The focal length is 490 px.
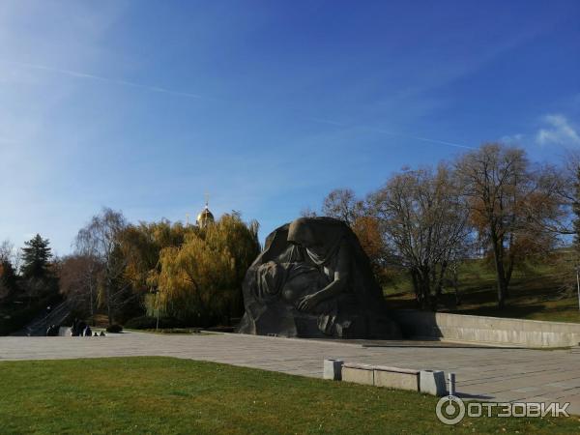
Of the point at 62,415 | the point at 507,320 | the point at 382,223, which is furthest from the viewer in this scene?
the point at 382,223

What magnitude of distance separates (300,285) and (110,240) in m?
24.4

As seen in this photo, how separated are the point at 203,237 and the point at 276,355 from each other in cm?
2434

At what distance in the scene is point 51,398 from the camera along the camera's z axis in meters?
7.70

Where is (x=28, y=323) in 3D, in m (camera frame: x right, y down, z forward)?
(-27.05, 10.95, 50.69)

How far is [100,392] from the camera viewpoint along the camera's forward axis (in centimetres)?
820

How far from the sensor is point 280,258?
25.7 metres

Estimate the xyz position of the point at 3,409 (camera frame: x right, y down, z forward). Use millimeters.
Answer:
(-4095, 2741, 7000)

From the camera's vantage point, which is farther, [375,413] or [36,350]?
[36,350]

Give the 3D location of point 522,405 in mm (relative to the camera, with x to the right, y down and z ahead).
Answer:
(3429, 2773, 7227)

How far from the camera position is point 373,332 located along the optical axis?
916 inches

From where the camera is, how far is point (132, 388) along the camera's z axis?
8625mm

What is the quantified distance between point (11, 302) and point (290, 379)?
200 feet

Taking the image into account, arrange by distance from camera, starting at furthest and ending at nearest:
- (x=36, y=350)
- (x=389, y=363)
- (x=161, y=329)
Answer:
(x=161, y=329) > (x=36, y=350) > (x=389, y=363)

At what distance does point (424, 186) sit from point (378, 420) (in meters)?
30.9

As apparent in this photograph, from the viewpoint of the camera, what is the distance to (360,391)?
855 cm

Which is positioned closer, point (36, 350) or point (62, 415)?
point (62, 415)

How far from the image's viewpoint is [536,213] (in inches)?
1227

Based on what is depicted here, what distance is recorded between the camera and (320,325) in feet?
75.4

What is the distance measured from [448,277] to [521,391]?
33.9 meters

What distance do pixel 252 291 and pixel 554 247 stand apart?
19.5 meters

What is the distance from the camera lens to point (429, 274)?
39.2 meters

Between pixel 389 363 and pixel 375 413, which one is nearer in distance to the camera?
pixel 375 413
